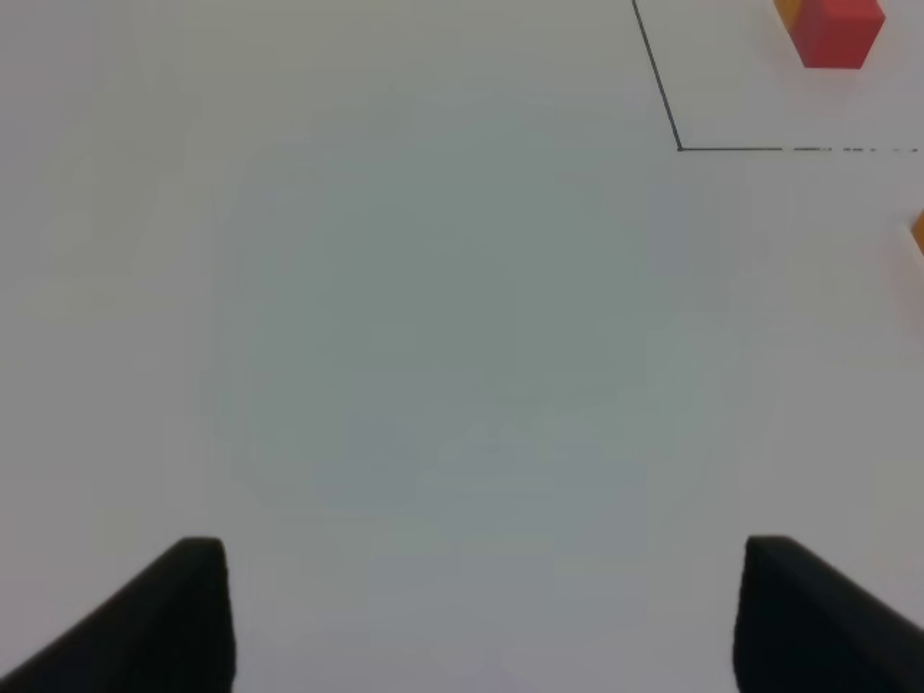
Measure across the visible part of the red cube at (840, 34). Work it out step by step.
True size ≈ 5.7 cm
Endpoints: (791, 34), (877, 34)
Size in pixels = 877 - 791 = 86 px
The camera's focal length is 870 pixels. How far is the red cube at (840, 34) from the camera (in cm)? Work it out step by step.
Depth = focal length × true size / size in pixels = 870 × 5.7 / 86 = 57.7 cm
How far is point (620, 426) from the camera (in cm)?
41.0
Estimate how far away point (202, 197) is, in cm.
48.2
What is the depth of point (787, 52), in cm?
62.0
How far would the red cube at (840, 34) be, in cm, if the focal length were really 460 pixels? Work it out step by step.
Depth = focal length × true size / size in pixels = 460 × 5.7 / 86 = 30.5 cm
